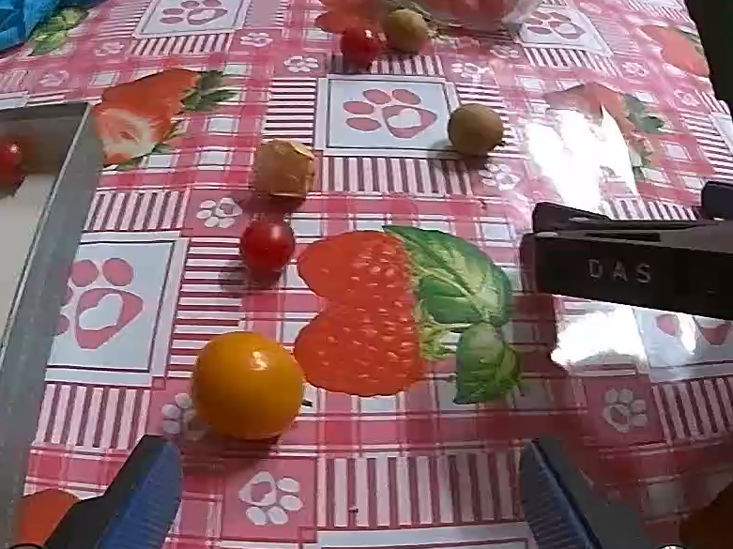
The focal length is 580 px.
If a portrait-mode effect kept the foreground crisp and blurred the background, which of the kiwi or the orange at x=248, y=386 would end up blurrier?
the kiwi
If the orange at x=248, y=386 is nudged a bit to the right in the camera view, does the horizontal gap between it and the cherry tomato at x=4, y=156 shrink?
no
If a ripple spread out evenly in all directions from the camera, which object would it pass first, the orange at x=248, y=386 or the kiwi?
the orange
If you swept your gaze across the photo from one side edge to the other, which edge, left or right, should you start from to reach the cherry tomato at x=4, y=156 as early as possible?
left
If the photo is rotated 180 degrees, on which side of the orange at x=248, y=386 does the kiwi appear, right or left?
left
